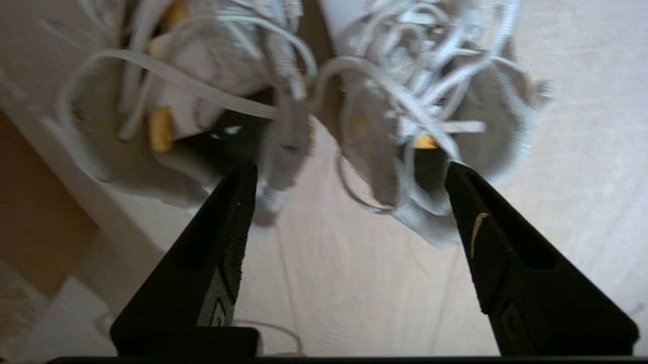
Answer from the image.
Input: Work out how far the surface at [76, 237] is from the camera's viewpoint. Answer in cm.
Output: The depth is 27.8 centimeters.
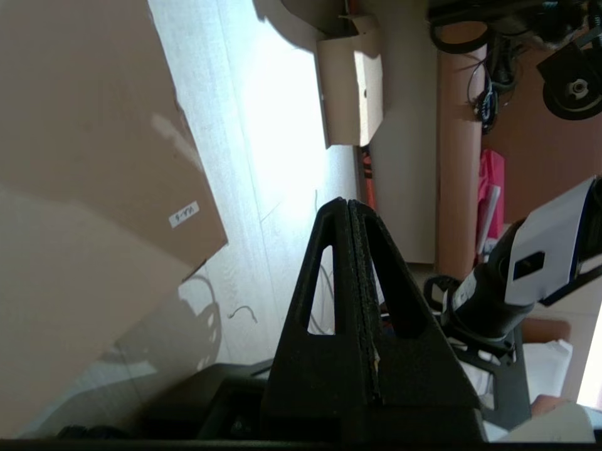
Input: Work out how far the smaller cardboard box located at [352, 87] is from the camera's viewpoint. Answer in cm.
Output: The depth is 105.6 centimeters.
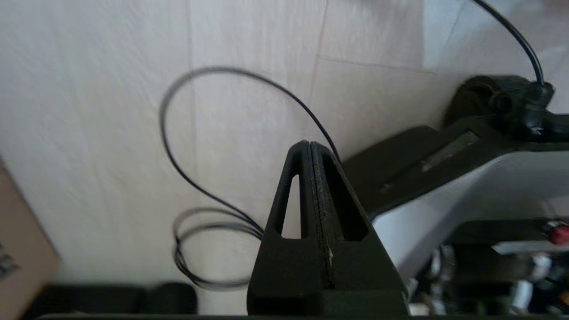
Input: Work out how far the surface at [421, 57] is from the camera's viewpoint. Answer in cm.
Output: The depth is 46.2 centimeters.
